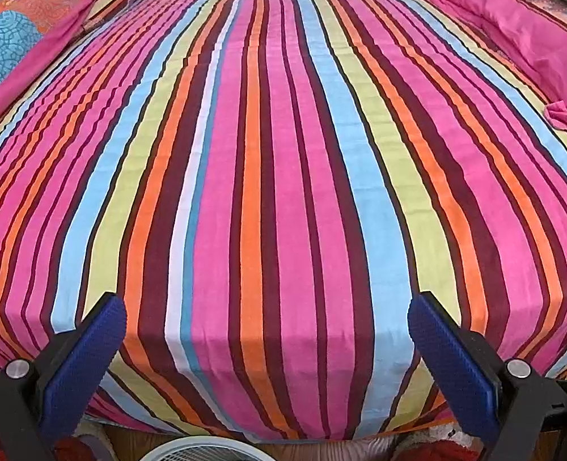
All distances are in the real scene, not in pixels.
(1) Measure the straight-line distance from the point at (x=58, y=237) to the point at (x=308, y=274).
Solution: The segment joining the point at (x=58, y=237) and the point at (x=308, y=274) has a length of 245 mm.
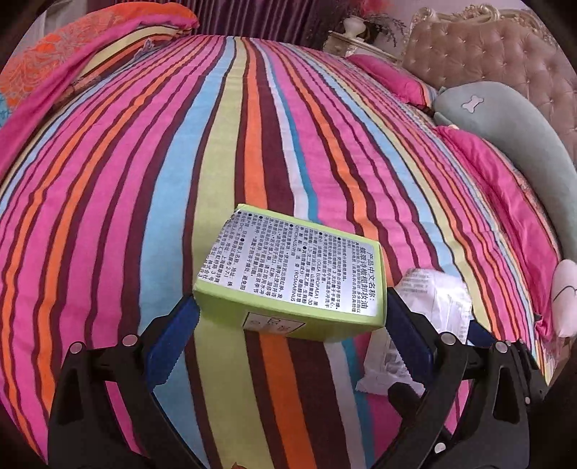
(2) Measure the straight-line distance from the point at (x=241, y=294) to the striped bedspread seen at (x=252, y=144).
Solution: The segment joining the point at (x=241, y=294) and the striped bedspread seen at (x=252, y=144) has a length of 175 mm.
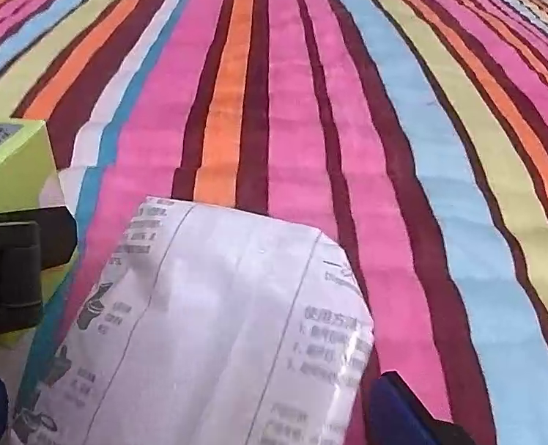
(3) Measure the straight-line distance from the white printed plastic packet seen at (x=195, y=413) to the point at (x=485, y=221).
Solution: The segment joining the white printed plastic packet seen at (x=195, y=413) and the point at (x=485, y=221) has a length of 152 mm.
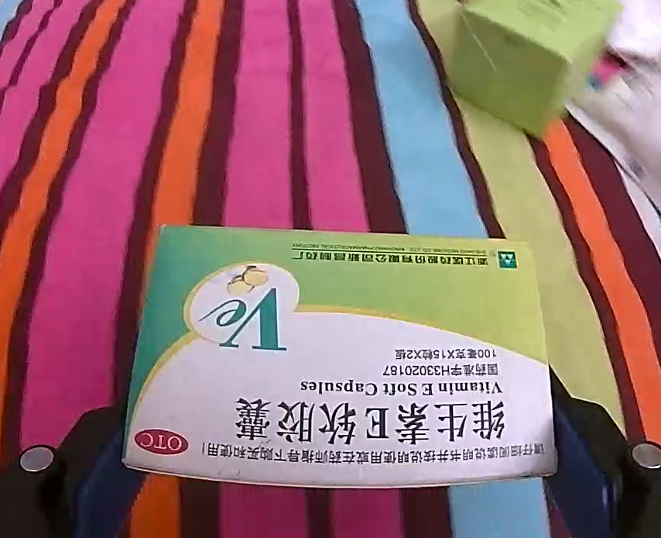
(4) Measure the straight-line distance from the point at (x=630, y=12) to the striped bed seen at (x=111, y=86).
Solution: The segment joining the point at (x=630, y=12) and the striped bed seen at (x=111, y=86) has a length of 308 mm.
